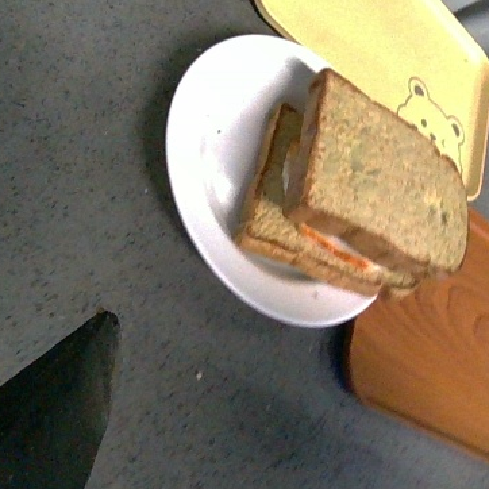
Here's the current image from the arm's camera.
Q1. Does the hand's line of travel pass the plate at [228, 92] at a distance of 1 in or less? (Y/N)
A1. N.

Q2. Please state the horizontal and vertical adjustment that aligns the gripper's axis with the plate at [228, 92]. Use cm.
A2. 4.4 left, then 3.4 down

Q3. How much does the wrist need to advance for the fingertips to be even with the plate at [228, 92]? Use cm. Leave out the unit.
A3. 26.2

